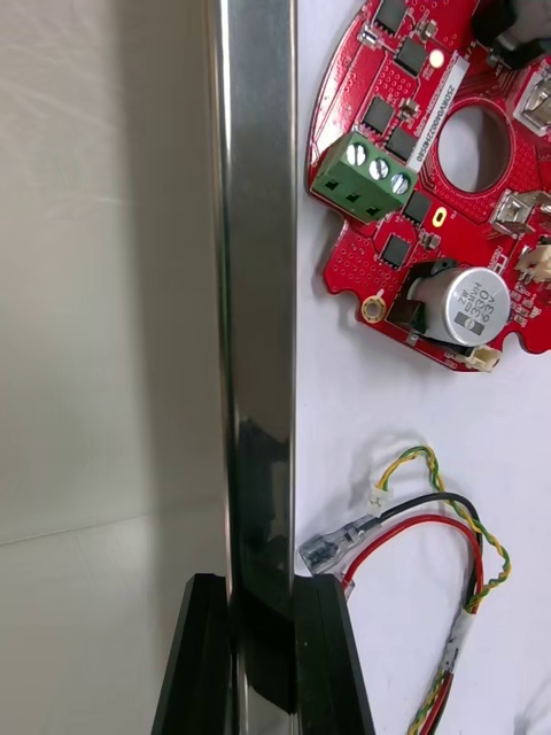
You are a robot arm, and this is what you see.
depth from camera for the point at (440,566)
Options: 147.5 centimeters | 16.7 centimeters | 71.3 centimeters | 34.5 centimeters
16.7 centimeters
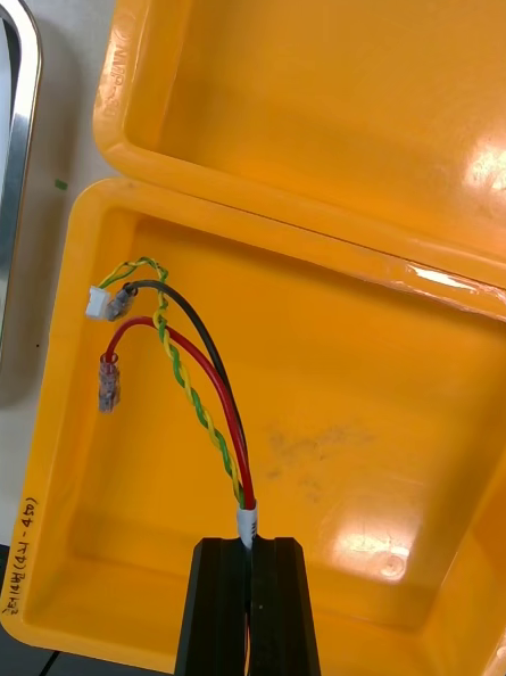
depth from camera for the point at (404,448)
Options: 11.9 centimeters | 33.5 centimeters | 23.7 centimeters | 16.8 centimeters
33.5 centimeters
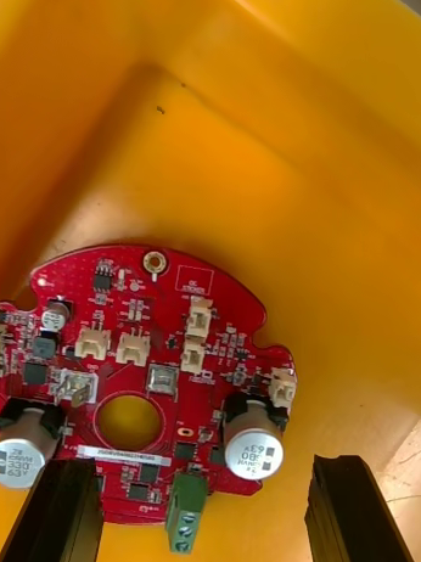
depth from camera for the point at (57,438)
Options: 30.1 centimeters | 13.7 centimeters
13.7 centimeters
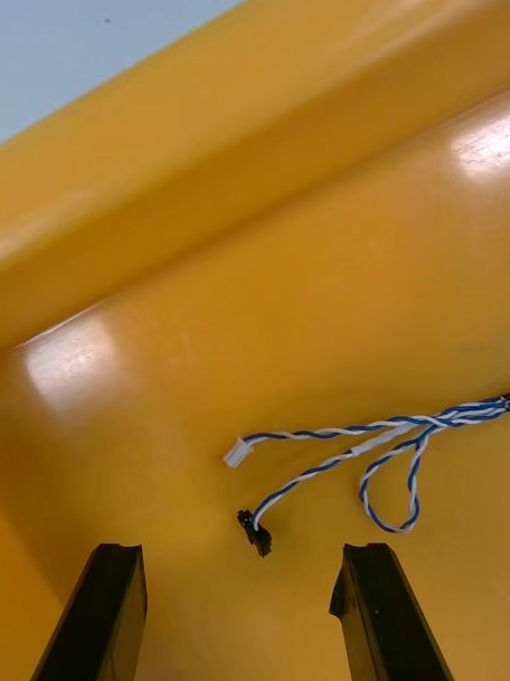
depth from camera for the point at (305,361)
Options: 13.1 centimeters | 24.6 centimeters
13.1 centimeters
